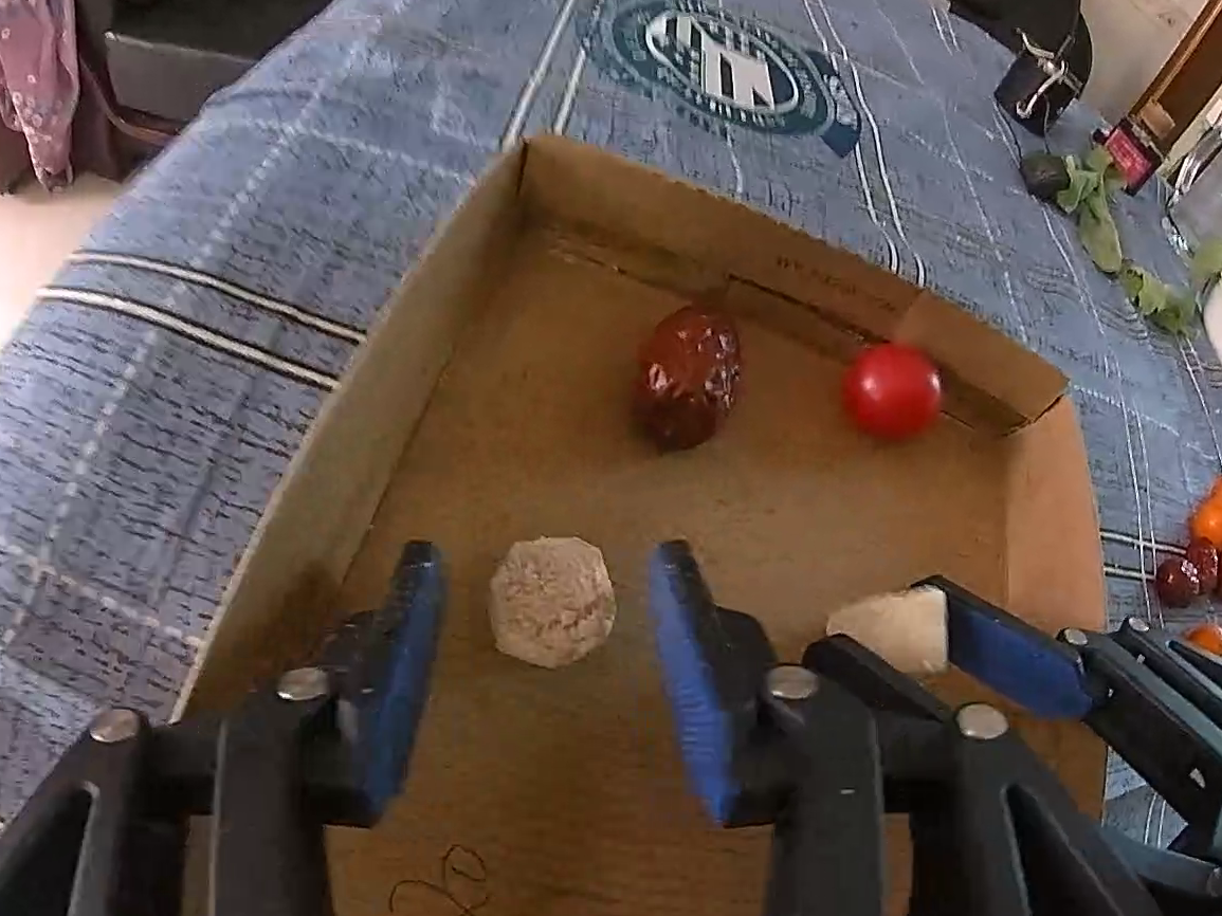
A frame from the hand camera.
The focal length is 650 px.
(1) With 12 o'clock as straight ahead, which is closer to the direction of the red tomato near column 891, row 390 for a viewer at the camera looking where it looks: 9 o'clock or 3 o'clock?
[A] 3 o'clock
[B] 9 o'clock
Solution: [A]
(2) To slide the red tomato near column 891, row 390 to the nearest side edge of the photo, which way should it move, right or left?
[A] right
[B] left
Solution: [A]
